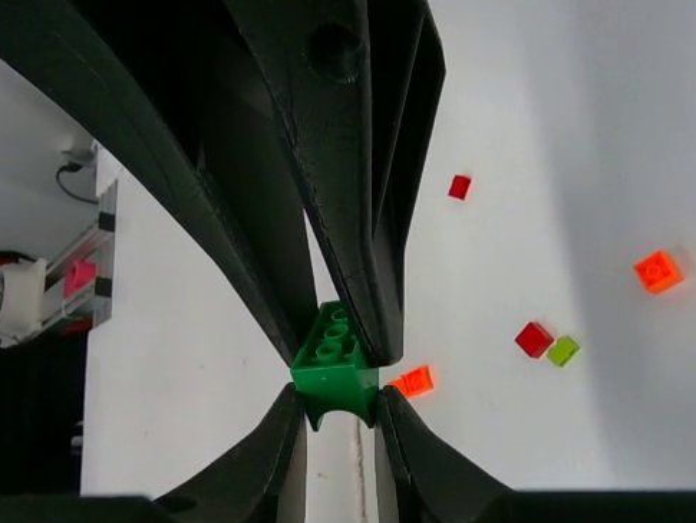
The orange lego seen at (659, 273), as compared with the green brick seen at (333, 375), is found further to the right in the image.
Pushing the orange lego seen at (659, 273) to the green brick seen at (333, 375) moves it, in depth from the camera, closer
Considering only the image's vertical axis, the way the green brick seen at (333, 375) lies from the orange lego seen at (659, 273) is down.
